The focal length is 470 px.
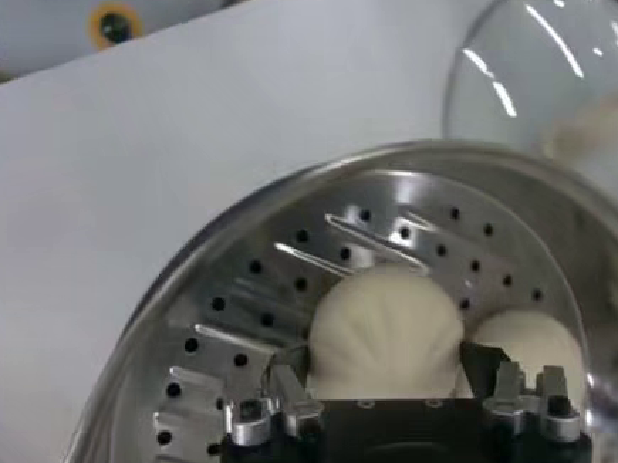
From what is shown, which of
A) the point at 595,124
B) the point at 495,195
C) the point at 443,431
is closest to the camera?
the point at 443,431

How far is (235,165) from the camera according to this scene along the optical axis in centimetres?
38.5

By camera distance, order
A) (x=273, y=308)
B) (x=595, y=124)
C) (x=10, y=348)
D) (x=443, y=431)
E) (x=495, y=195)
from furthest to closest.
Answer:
(x=595, y=124) → (x=10, y=348) → (x=495, y=195) → (x=273, y=308) → (x=443, y=431)

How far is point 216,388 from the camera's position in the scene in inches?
9.32

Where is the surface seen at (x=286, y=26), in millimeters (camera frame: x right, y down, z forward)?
(-17, -168, 395)

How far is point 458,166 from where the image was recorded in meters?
0.25

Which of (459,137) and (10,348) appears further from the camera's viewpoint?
(459,137)

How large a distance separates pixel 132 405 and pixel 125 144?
0.21 m

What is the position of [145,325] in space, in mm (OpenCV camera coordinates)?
(-55, 33, 167)

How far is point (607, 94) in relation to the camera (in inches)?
18.14

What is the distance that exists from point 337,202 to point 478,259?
0.307ft

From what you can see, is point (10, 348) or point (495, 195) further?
point (10, 348)

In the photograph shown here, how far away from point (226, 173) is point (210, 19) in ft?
0.40

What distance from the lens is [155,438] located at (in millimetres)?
229

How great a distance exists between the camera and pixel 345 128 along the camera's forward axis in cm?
40.5

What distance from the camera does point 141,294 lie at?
37.1 cm

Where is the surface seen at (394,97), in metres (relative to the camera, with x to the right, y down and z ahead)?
(0.077, -0.119, 0.415)

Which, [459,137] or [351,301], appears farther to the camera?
[459,137]

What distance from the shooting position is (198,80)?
1.247 ft

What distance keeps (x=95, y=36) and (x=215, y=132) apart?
0.57 metres

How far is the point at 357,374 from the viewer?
0.22 metres

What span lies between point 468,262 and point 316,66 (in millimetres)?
222

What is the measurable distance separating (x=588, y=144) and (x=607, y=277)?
0.769 ft
